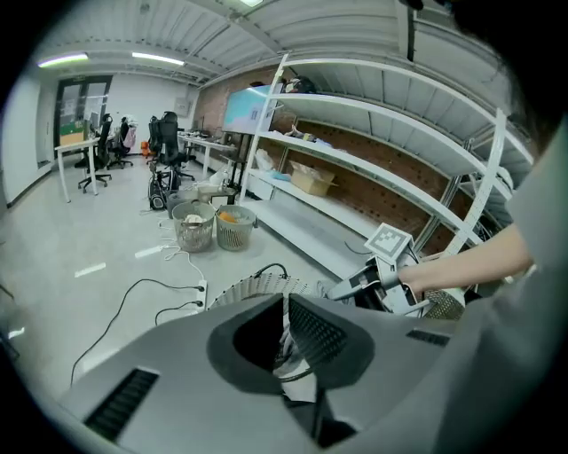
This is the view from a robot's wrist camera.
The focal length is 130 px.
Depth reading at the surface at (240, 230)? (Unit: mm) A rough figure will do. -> 1021 millimeters
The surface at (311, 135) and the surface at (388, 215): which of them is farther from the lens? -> the surface at (388, 215)
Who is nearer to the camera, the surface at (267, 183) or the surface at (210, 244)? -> the surface at (210, 244)
